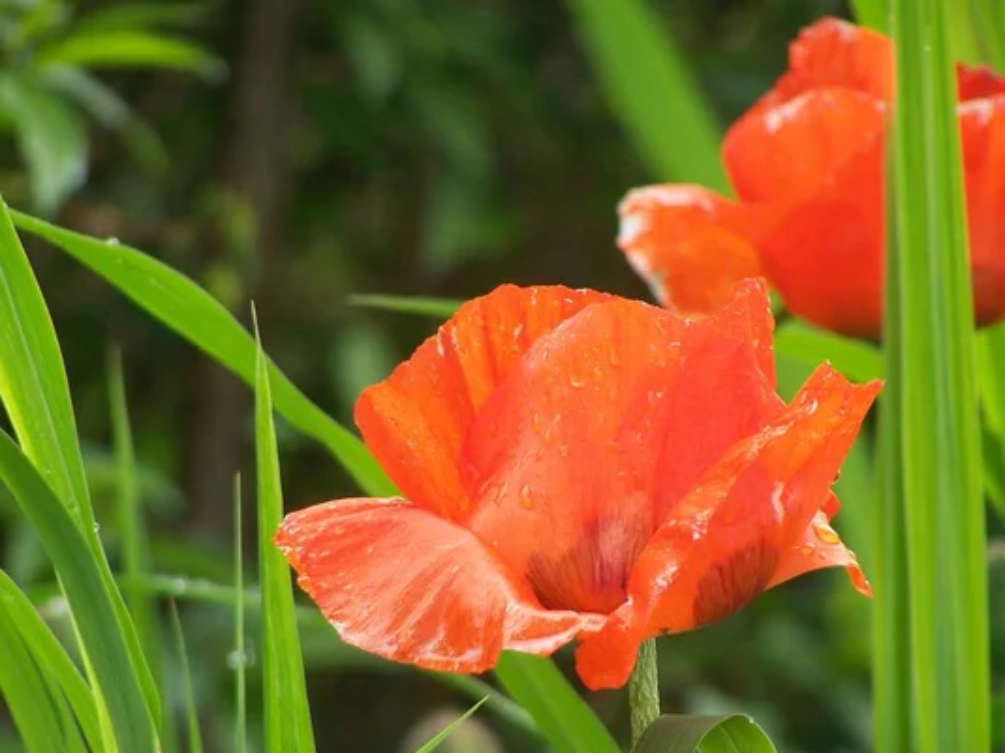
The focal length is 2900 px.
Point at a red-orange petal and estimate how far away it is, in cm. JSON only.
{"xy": [613, 436], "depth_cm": 45.3}
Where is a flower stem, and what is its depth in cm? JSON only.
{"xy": [643, 691], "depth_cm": 45.1}
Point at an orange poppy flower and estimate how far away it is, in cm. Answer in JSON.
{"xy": [581, 483], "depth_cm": 45.2}
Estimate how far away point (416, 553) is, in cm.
44.3
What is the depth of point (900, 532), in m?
0.467
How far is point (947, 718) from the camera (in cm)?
47.8
